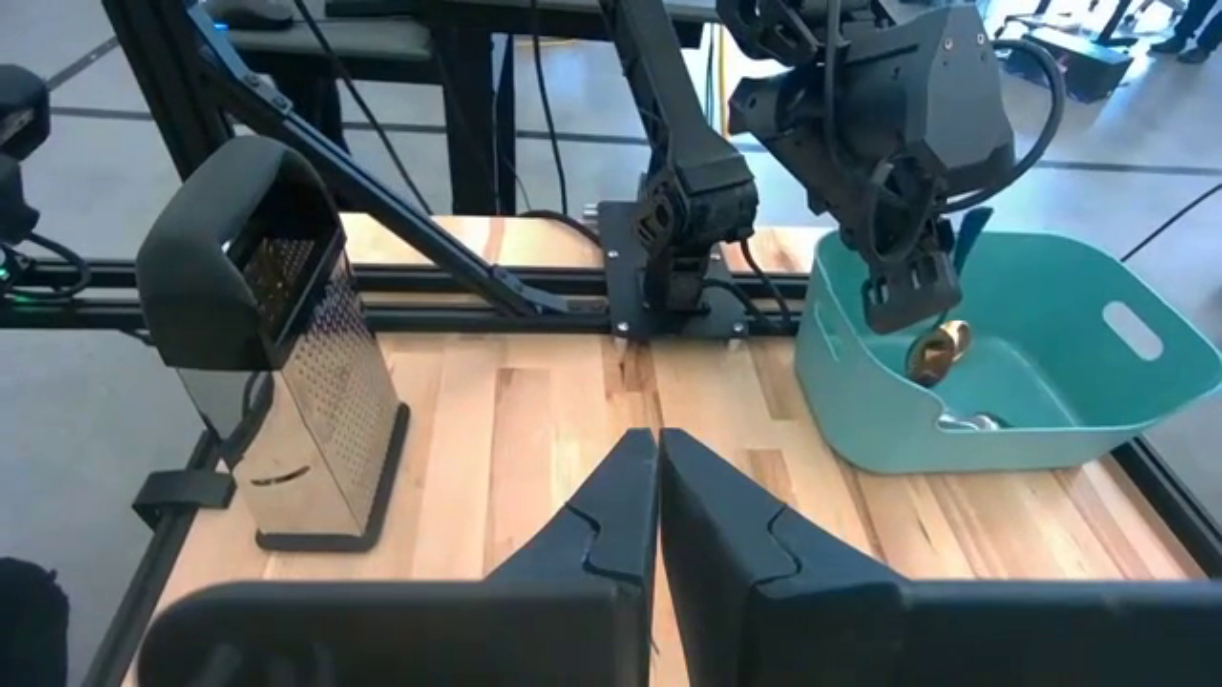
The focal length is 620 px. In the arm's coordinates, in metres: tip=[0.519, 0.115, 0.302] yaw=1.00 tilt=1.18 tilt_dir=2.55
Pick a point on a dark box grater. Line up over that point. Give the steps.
Dark box grater: at (264, 342)
Spot straight below the gripper: below the picture
Error right in the picture ≈ -0.160 m
Error up in the picture ≈ 0.140 m
Picture right, in the arm's axes = (cos(yaw), sin(yaw)) = (cos(1.00), sin(1.00)) = (0.540, 0.841)
Picture up, in the arm's axes = (-sin(yaw), cos(yaw)) = (-0.841, 0.540)
Move = error right × picture right + error up × picture up = -0.160 × (0.540, 0.841) + 0.140 × (-0.841, 0.540) = (-0.204, -0.059) m
Goal = tip + move = (0.519, 0.115) + (-0.204, -0.059) = (0.315, 0.056) m
Distance to move = √((-0.204)² + (-0.059)²) = 0.212 m
Lined up already (within 0.02 m)? 0.212 ≥ 0.02, so no
